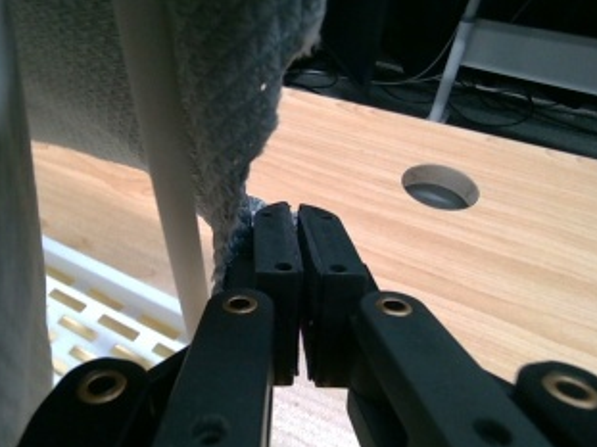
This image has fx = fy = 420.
Depth of point column 523, row 190 from the viewer in cm? A rough figure will do. Use a full sentence.
=> From the lens, point column 523, row 190 is about 29 cm away.
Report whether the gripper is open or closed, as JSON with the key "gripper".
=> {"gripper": "closed"}
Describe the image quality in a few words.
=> Slightly soft and grainy
What is the range offset of point column 571, row 123 behind point column 70, row 302 in cm? A rough figure will do. Use a full sentence.
=> The camera's distance to point column 571, row 123 is greater than its distance to point column 70, row 302 by 144 cm.
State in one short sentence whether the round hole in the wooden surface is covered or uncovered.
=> The round hole is uncovered.
Camera distance of the towel at pixel column 225, row 112 in cm? A rough figure will do. Use a full sentence.
=> The z-distance from the camera to the towel at pixel column 225, row 112 is 8 cm.
